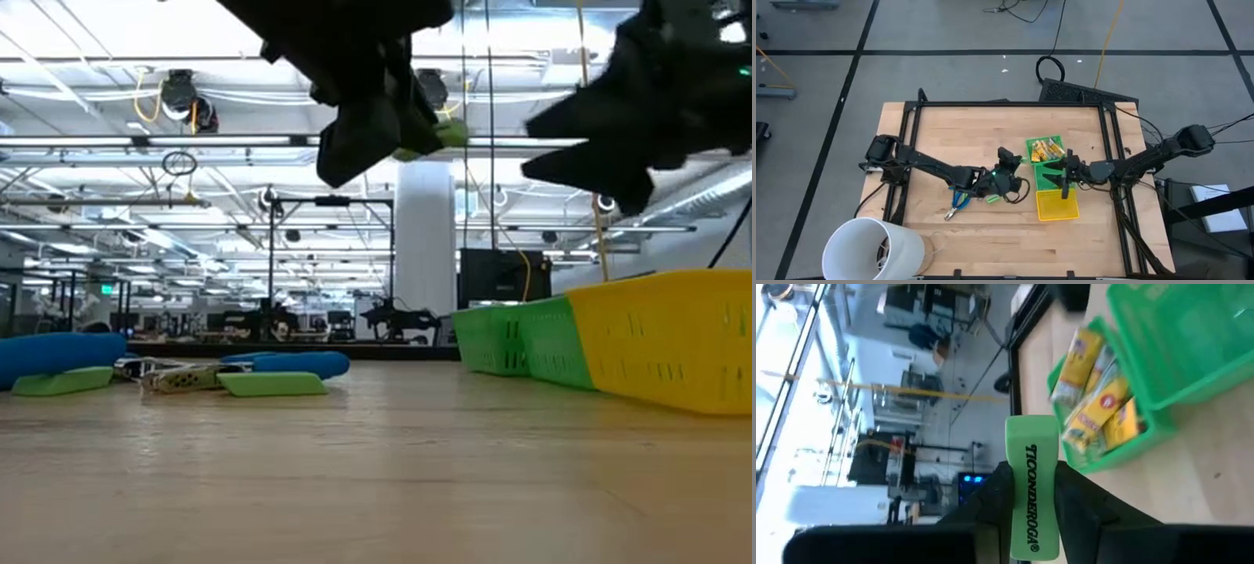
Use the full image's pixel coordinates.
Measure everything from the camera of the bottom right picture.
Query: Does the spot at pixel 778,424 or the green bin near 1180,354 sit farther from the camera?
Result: The spot at pixel 778,424.
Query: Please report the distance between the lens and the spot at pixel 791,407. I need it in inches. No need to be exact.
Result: 149 in.
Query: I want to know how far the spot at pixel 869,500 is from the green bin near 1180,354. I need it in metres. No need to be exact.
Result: 4.57 m.
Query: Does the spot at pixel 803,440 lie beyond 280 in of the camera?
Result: No.
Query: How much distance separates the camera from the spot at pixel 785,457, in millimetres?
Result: 3650 mm.
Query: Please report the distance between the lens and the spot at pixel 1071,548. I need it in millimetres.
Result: 78 mm.
